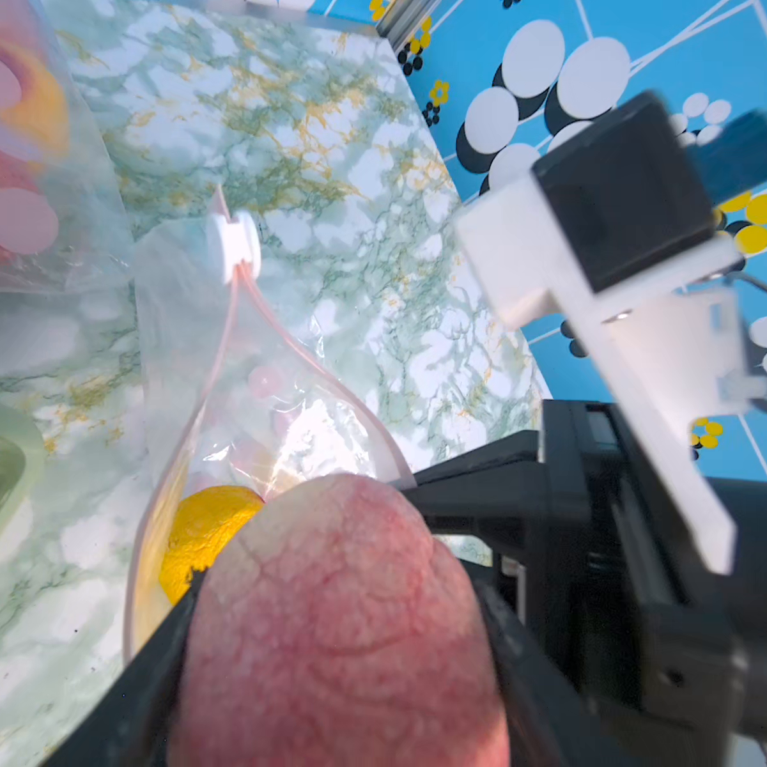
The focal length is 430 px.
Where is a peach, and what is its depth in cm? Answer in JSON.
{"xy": [337, 666], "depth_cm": 6.9}
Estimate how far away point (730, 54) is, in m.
0.433
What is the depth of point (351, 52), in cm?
56.2
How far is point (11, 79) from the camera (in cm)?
22.0
